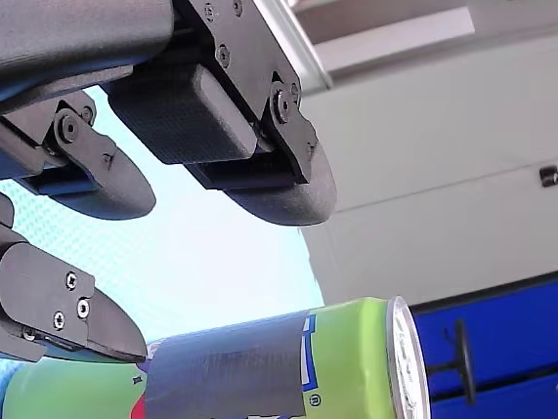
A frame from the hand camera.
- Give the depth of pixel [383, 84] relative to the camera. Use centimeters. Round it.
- I'd estimate 236 cm.
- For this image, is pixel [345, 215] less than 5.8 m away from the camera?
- Yes
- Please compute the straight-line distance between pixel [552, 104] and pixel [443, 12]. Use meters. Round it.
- I get 0.55 m.
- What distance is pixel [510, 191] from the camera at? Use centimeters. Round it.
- The camera is 236 cm from pixel [510, 191].
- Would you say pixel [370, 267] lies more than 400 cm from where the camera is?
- No
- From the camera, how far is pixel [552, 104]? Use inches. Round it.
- Its depth is about 88 in.
